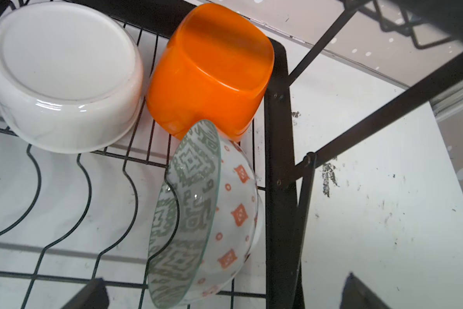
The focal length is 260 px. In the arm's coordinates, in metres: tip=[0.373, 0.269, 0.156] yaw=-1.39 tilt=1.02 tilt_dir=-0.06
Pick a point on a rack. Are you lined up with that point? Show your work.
Rack: at (277, 173)
Where the gripper would land if lowered vertically: (186, 292)
Error right in the picture ≈ 0.097 m
Error up in the picture ≈ 0.094 m
Picture right, in the arm's axes = (cos(yaw), sin(yaw)) = (cos(-1.39), sin(-1.39)) = (0.180, -0.984)
Picture up, in the arm's axes = (-sin(yaw), cos(yaw)) = (0.984, 0.180)
Move = error right × picture right + error up × picture up = 0.097 × (0.180, -0.984) + 0.094 × (0.984, 0.180) = (0.110, -0.079) m
Goal = tip + move = (0.373, 0.269) + (0.110, -0.079) = (0.483, 0.190) m
Distance to move = √(0.110² + (-0.079)²) = 0.135 m
Lined up (within 0.02 m)? 0.135 ≥ 0.02, so no
